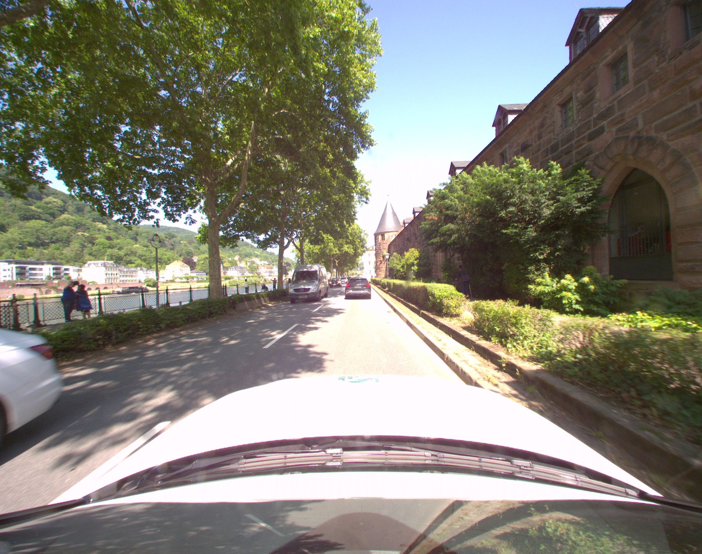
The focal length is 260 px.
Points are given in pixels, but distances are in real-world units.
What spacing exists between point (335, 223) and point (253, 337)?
31.5m

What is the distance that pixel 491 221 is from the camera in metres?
10.8

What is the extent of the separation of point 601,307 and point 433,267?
67.5 ft

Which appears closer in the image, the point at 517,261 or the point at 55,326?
the point at 55,326

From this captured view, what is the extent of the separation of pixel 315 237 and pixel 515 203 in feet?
123

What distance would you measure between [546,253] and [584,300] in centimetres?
190

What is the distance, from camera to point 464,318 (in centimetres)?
716

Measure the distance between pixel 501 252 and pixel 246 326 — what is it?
1075cm

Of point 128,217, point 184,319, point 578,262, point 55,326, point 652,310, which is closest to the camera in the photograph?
point 55,326

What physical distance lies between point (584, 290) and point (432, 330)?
5286 millimetres

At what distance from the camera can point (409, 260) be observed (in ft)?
96.9

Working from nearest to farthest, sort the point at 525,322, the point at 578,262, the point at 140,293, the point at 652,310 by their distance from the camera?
the point at 525,322 → the point at 652,310 → the point at 578,262 → the point at 140,293

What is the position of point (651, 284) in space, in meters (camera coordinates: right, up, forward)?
(8.42, -0.27, 7.49)

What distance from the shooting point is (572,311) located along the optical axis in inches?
321

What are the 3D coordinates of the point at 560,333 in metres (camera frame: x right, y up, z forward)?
(2.39, -0.67, 3.07)

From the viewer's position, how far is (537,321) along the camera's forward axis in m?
4.24

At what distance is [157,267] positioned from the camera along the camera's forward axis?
1293 cm

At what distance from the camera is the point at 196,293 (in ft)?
63.3

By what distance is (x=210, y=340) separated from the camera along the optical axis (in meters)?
6.95

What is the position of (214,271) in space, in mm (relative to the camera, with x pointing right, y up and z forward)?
(-8261, 224, 15369)

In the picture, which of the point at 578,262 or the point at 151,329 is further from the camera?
the point at 578,262

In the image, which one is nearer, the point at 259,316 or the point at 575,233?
the point at 575,233

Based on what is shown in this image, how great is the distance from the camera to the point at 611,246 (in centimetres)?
933
